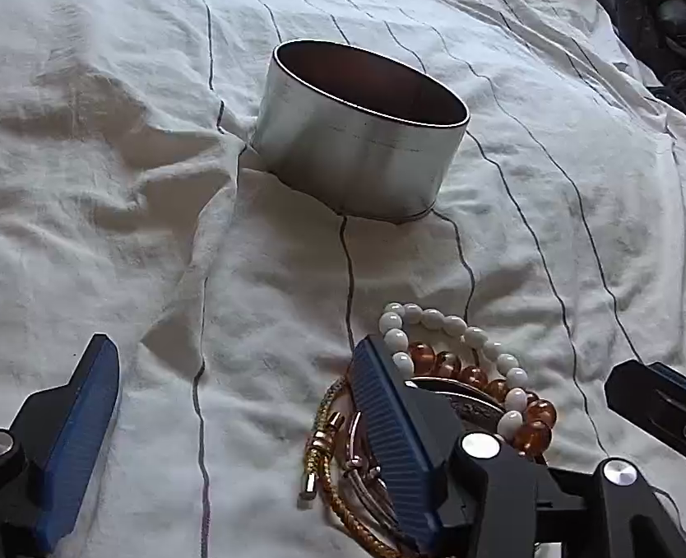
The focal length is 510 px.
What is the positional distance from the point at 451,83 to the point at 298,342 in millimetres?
272

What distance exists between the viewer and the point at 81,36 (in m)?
0.207

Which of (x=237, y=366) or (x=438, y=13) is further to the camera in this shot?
(x=438, y=13)

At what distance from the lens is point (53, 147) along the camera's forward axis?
0.171m

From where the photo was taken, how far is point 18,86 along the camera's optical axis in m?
0.179

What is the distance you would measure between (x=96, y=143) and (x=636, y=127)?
0.560 metres

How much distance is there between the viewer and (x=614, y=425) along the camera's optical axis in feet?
0.638

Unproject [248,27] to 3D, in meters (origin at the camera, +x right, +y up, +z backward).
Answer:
(-0.061, 0.177, -0.324)

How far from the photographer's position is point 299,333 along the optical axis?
6.58 inches

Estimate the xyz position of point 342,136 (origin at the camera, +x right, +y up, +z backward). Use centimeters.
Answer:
(0.1, 5.7, -19.9)

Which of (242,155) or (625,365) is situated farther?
(242,155)

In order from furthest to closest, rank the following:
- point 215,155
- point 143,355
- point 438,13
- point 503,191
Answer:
point 438,13 → point 503,191 → point 215,155 → point 143,355

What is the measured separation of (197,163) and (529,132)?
0.247 metres

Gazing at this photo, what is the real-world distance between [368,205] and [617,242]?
0.566 ft

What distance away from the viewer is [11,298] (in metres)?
0.124

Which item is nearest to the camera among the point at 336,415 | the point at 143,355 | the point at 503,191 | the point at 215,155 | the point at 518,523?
the point at 518,523

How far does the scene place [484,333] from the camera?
19.4 centimetres

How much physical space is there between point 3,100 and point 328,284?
6.18 inches

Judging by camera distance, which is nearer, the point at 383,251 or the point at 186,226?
the point at 186,226

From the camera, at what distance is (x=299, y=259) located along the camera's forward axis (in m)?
0.188

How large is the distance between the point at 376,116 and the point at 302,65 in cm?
7.8

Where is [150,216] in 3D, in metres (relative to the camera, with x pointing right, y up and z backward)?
(-0.066, 0.021, -0.165)

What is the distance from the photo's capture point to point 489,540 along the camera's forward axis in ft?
0.204
